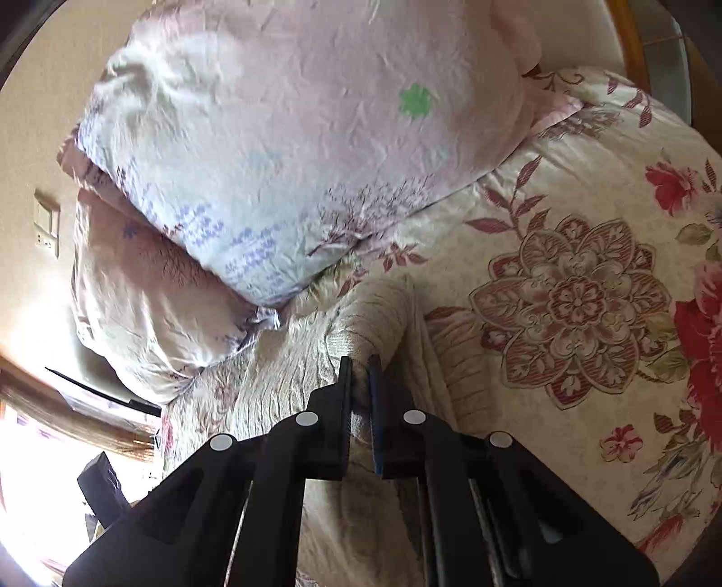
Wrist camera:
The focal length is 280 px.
**Question:** Locate any pillows and estimate the distance from the camera (millimeters).
**Answer:** 293,136, 158 mm

